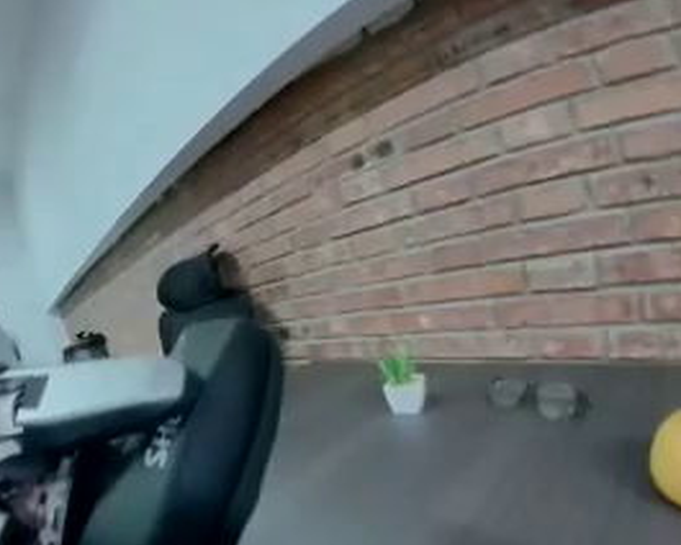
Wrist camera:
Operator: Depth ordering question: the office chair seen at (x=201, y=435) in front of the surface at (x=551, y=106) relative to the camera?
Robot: Yes
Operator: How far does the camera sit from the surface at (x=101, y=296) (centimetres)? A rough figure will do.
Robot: Approximately 231 cm
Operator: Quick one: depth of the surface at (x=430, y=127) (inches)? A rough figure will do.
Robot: Approximately 28 in
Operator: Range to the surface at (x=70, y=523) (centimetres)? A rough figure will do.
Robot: Approximately 14 cm
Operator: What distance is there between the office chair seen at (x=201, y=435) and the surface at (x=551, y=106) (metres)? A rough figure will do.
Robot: Approximately 0.67 m
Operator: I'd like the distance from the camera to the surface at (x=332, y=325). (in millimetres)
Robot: Approximately 965 mm
